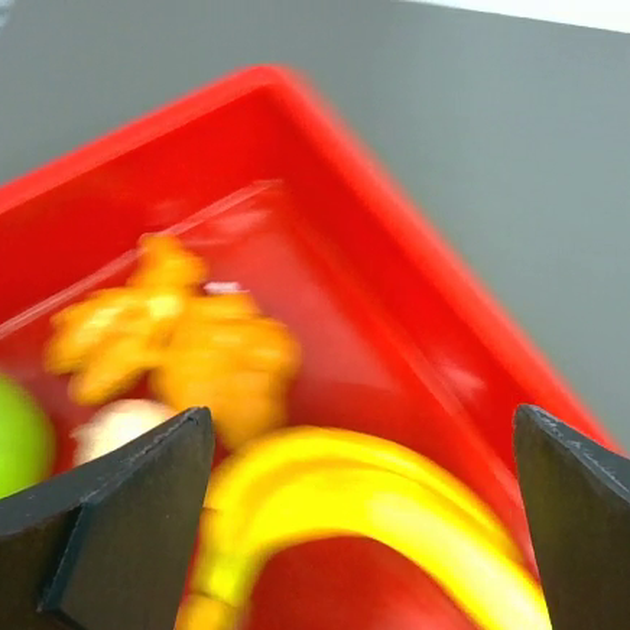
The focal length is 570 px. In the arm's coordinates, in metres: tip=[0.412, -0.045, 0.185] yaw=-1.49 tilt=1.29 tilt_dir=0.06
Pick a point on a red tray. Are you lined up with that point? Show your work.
Red tray: at (244, 166)
Going straight down, the gripper lands at: (342, 483)
Gap right in the picture ≈ -0.061 m
Gap up in the picture ≈ 0.195 m
Picture right, in the arm's axes = (cos(yaw), sin(yaw)) = (cos(-1.49), sin(-1.49)) = (0.081, -0.997)
Picture up, in the arm's axes = (-sin(yaw), cos(yaw)) = (0.997, 0.081)
Move = gap right × picture right + gap up × picture up = -0.061 × (0.081, -0.997) + 0.195 × (0.997, 0.081) = (0.189, 0.077) m
New position = tip + move = (0.412, -0.045) + (0.189, 0.077) = (0.601, 0.032) m
Length of the move = √(0.189² + 0.077²) = 0.204 m
Lined up (within 0.02 m)? 0.204 ≥ 0.02, so no
